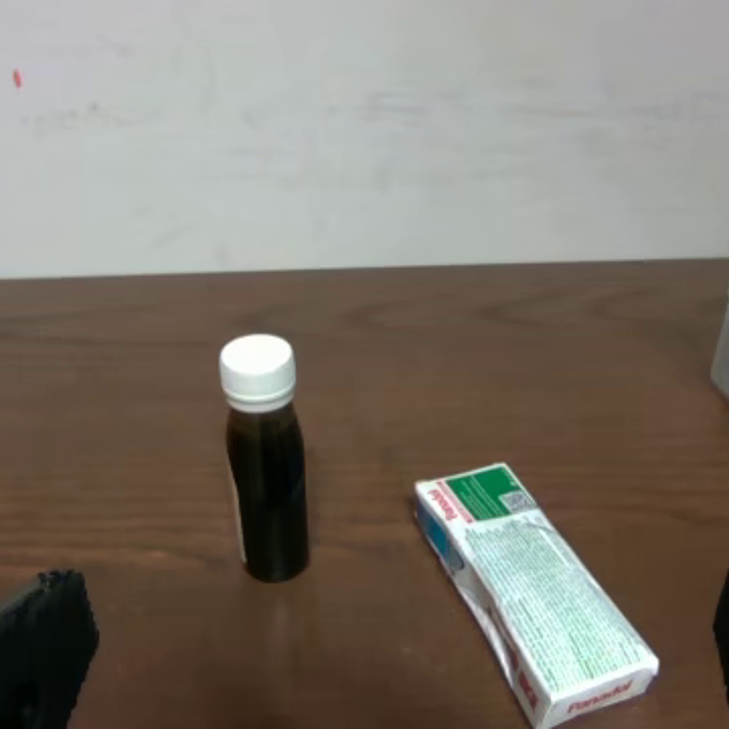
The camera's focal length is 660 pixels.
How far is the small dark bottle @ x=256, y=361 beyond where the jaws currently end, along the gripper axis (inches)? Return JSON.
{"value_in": 6.3}
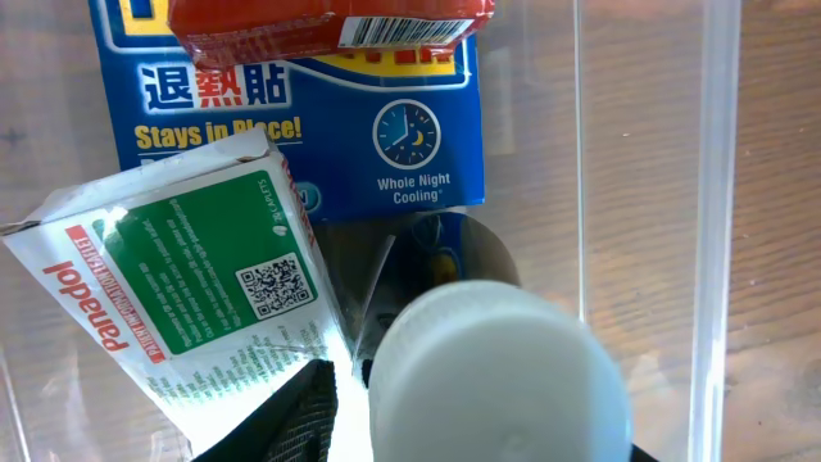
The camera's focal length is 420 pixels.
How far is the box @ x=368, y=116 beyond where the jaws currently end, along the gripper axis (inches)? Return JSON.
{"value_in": 2.0}
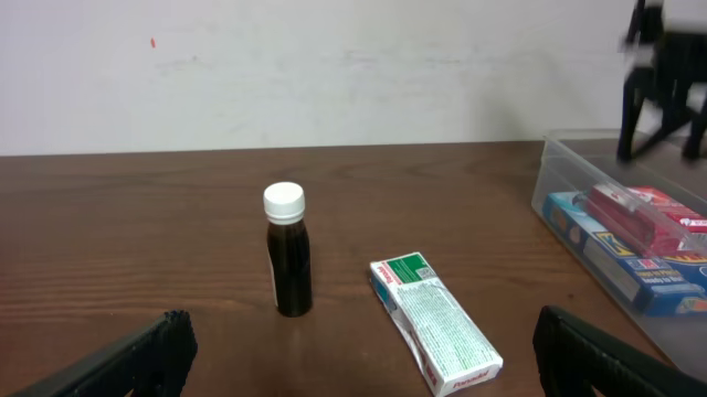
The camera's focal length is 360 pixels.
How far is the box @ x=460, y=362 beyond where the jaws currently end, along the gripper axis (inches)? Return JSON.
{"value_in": 3.8}
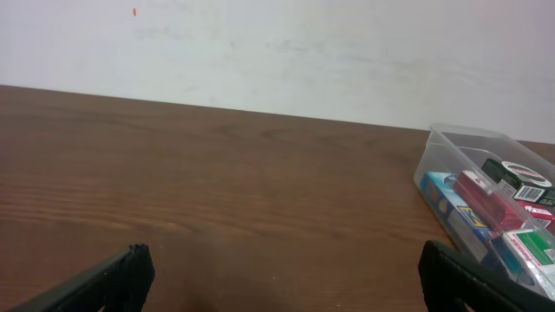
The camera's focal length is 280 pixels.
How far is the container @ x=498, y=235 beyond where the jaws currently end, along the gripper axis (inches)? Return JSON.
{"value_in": 6.3}
